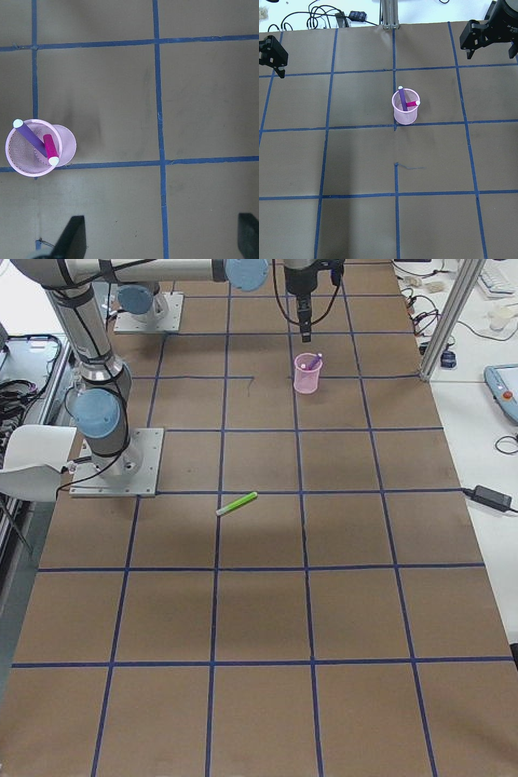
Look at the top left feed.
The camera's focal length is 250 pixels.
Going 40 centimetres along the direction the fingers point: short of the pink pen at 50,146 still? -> no
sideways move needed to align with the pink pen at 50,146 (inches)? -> 6 inches to the left
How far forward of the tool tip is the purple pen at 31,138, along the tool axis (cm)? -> 23 centimetres
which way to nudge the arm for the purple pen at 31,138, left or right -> left
